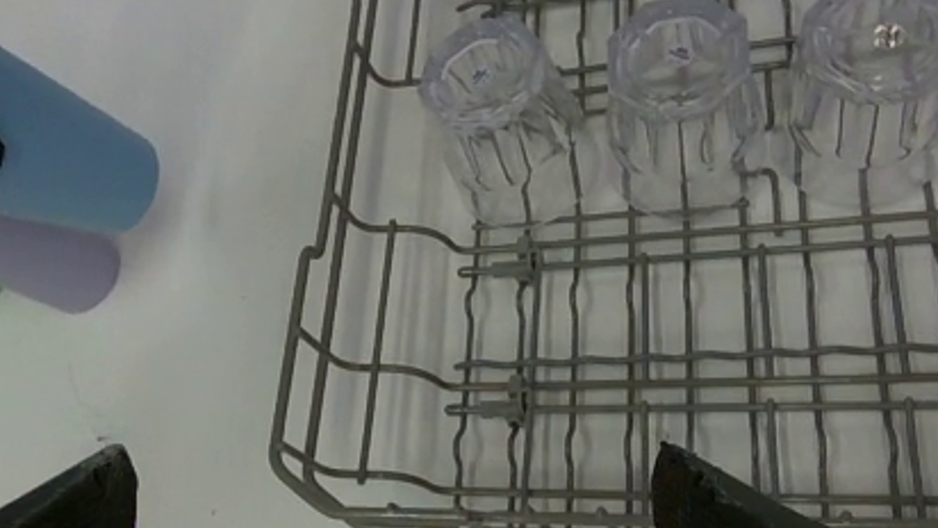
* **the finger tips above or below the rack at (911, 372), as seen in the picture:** Below.
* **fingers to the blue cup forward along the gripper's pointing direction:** 28.4 centimeters.
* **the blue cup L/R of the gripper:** Left.
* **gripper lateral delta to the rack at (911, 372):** Right 24.0 centimeters.
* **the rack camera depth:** 40.8 centimeters.
